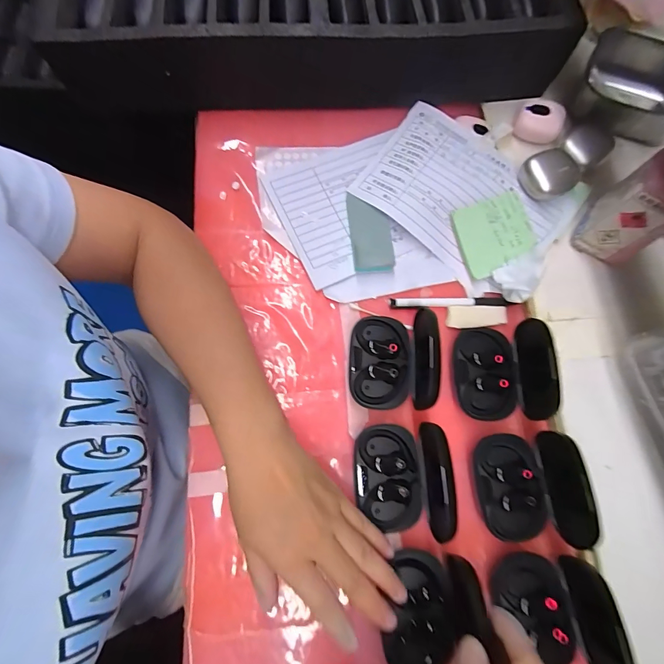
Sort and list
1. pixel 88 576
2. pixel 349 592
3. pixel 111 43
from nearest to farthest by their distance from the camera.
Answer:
pixel 88 576, pixel 349 592, pixel 111 43

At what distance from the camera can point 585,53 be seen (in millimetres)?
473

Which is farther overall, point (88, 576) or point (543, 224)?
point (543, 224)

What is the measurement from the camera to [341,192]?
396mm

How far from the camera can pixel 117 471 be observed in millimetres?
233

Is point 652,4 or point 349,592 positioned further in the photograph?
point 652,4

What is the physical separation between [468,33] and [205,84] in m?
0.279

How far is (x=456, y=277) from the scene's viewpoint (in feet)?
1.259

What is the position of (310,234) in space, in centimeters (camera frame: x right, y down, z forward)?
(-2.3, -10.3, 37.8)

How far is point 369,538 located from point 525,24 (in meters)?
0.508

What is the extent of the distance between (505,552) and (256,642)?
225mm

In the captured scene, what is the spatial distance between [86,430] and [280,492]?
13.4cm

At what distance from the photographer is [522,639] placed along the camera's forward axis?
0.230m

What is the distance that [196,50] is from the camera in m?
0.354

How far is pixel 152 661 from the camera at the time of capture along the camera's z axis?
567 mm

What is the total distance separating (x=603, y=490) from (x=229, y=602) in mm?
346

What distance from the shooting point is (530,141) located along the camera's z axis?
0.420 meters

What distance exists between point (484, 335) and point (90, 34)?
0.471m

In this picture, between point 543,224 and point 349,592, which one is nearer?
point 349,592

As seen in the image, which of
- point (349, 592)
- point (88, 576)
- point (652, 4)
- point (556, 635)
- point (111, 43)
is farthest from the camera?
point (652, 4)

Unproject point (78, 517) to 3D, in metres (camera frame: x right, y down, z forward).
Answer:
(-0.144, 0.105, 0.203)

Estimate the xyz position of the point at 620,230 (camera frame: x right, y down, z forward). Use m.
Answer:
(0.272, -0.095, 0.336)

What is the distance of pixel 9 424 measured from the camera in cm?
19.3
